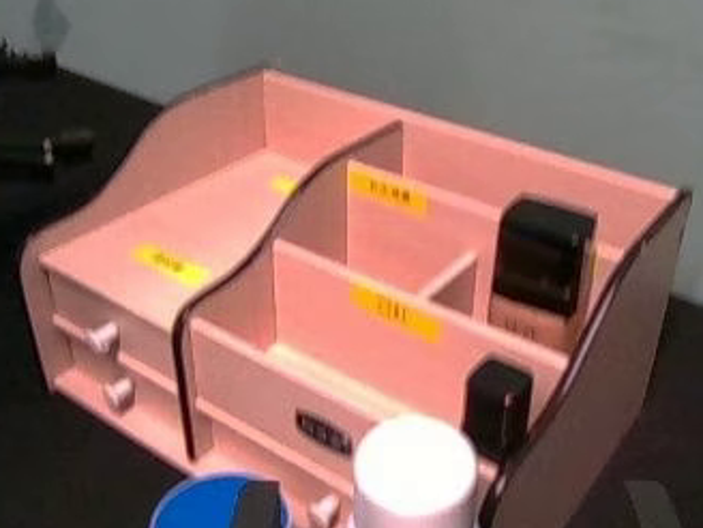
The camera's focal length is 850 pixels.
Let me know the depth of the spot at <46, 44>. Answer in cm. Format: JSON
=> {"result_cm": 94.8}
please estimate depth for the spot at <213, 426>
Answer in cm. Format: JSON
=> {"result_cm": 42.0}
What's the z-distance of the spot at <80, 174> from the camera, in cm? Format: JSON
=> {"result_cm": 71.4}
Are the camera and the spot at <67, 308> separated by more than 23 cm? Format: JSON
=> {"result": true}
